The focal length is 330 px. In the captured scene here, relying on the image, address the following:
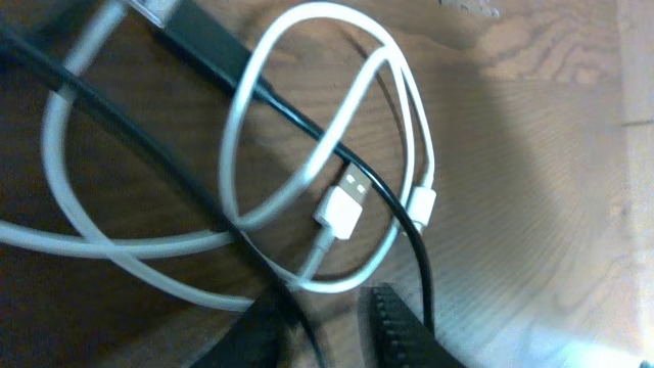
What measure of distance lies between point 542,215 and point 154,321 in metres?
0.284

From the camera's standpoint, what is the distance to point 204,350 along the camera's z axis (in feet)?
0.299

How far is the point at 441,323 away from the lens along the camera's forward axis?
0.169m

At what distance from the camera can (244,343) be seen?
62mm

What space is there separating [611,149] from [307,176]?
20.59 inches

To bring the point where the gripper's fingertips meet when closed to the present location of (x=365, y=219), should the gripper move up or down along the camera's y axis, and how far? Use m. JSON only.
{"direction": "up", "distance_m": 0.020}

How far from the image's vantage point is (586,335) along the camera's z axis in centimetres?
34.4

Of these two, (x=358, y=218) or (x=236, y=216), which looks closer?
(x=236, y=216)

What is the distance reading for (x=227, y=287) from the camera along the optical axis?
96 millimetres

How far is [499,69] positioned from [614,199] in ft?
1.261

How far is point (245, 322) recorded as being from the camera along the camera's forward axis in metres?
0.070

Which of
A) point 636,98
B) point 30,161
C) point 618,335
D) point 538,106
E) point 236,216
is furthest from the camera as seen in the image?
point 636,98

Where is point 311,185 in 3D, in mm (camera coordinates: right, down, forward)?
(-6, 0, 116)

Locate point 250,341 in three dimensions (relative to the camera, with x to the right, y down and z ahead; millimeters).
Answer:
(-15, 30, 63)

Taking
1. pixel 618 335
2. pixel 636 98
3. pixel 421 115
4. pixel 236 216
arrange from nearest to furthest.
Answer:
pixel 236 216
pixel 421 115
pixel 618 335
pixel 636 98

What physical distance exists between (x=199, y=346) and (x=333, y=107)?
0.088 meters

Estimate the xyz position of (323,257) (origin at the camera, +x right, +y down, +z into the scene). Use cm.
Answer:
(-0.2, 2.6, 11.9)

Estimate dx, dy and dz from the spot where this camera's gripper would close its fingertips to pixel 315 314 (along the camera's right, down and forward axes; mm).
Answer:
(-4, 12, 20)

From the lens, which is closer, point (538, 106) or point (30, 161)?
point (30, 161)

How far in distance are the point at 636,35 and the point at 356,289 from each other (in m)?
0.649

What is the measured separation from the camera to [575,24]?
0.351 meters

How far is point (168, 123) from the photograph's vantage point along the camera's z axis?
0.086 meters

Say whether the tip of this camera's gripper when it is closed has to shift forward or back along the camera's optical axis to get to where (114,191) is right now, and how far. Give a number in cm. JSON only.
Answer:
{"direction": "back", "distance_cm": 1.7}

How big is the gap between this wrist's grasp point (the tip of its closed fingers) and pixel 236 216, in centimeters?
3.6

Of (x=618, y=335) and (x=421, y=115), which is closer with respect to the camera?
(x=421, y=115)

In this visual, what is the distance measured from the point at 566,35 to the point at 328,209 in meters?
0.354

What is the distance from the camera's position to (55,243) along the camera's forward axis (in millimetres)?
71
